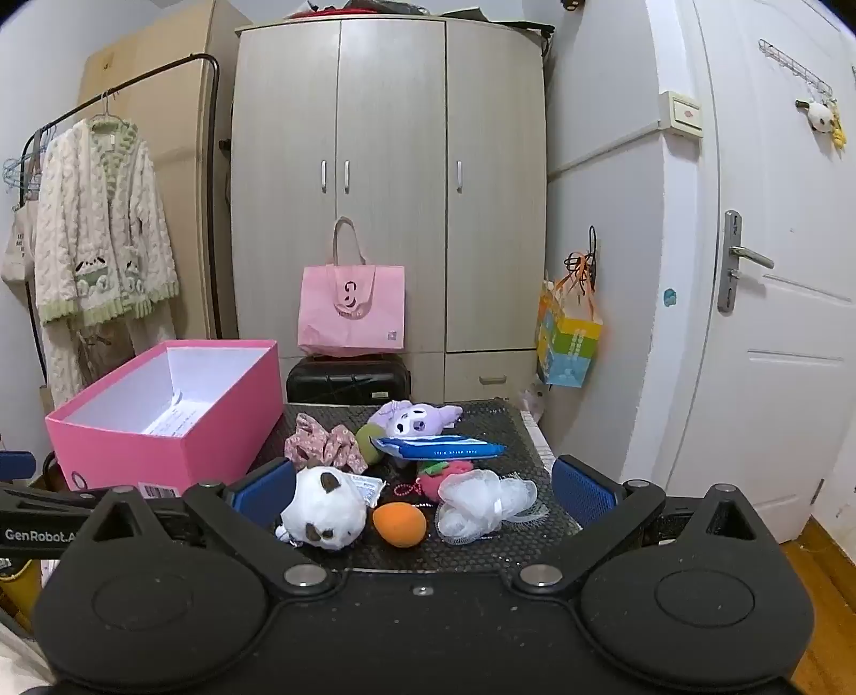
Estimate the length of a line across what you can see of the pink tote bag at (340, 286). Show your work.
Physical size ~ 30.9 cm
Opposite edges: (301, 285), (404, 288)
Apparent size = sqrt((404 - 301)**2 + (288 - 285)**2) = 103 px
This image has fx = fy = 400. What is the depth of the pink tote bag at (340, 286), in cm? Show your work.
Distance = focal length * physical size / apparent size = 400 * 30.9 / 103 = 120.0 cm
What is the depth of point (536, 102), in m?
1.093
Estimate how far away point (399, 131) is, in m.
1.087
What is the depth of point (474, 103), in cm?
107.8
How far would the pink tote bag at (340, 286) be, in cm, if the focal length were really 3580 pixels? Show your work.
Distance = focal length * physical size / apparent size = 3580 * 30.9 / 103 = 1074.0 cm
